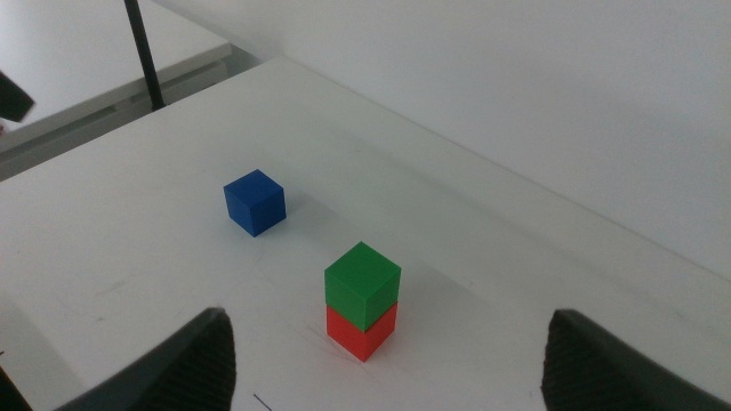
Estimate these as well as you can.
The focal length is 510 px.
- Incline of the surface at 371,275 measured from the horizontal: 2°
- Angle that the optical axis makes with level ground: 43°
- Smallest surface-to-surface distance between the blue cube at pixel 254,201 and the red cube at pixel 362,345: 0.156 metres
